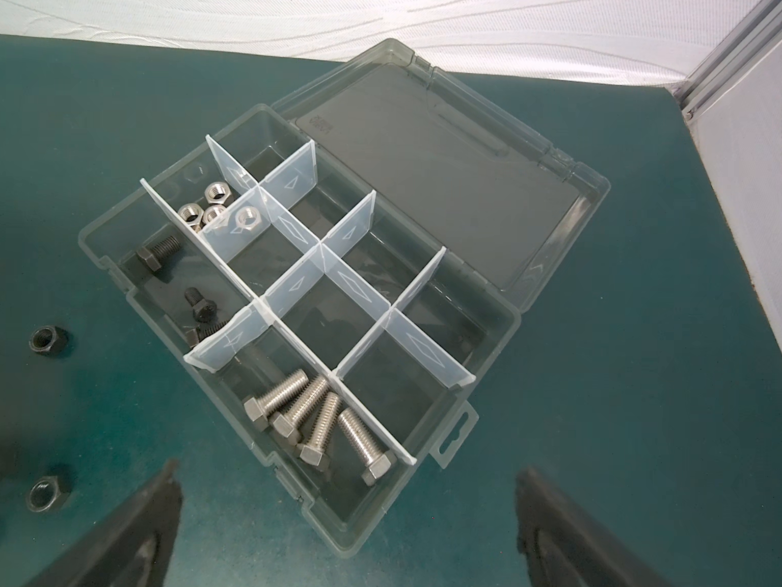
Input: Under 200 mm from my fingertips to the black nut at [48, 340]? (yes/no)
Output: No.
Input: Under 200 mm from my fingertips to the thin screw at [313, 451]? (yes/no)
Output: Yes.
Input: Under 100 mm from my fingertips to the grey nut at [48, 493]? (yes/no)
Output: No.
